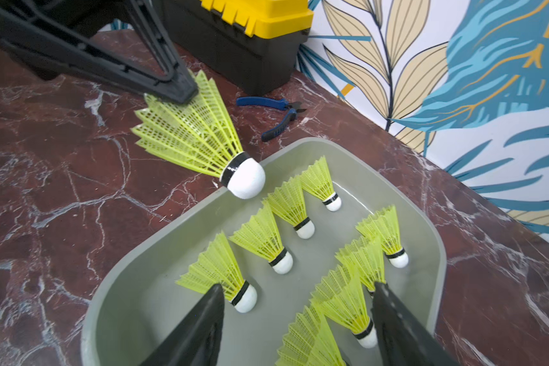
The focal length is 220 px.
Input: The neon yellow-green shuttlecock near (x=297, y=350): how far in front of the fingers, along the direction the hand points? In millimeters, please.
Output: 61 mm
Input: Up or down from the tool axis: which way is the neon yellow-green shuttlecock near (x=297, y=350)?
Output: down
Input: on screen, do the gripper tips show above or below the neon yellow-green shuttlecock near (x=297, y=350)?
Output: above
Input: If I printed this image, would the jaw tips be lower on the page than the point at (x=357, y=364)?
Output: no
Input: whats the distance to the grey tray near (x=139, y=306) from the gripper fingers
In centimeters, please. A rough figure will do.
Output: 21 cm
